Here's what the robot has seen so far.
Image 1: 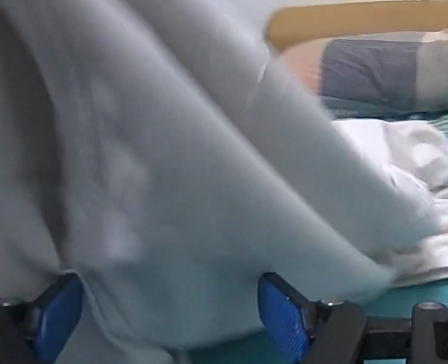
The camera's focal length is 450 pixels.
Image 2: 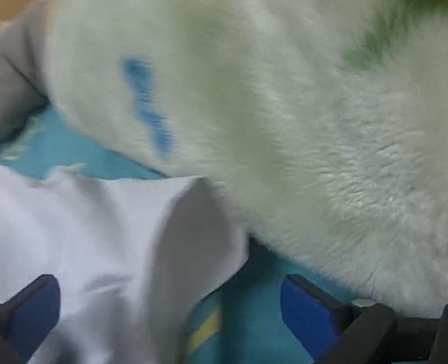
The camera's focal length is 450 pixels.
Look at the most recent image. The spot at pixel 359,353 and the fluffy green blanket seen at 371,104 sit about 6.4 centimeters from each other.
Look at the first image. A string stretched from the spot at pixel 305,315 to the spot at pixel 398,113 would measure 63.5 centimeters.
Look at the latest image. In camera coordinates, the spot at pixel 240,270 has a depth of 21.1 centimeters.
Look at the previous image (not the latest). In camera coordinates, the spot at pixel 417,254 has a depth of 30.3 centimeters.
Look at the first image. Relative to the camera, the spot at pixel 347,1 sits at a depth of 100.3 centimeters.
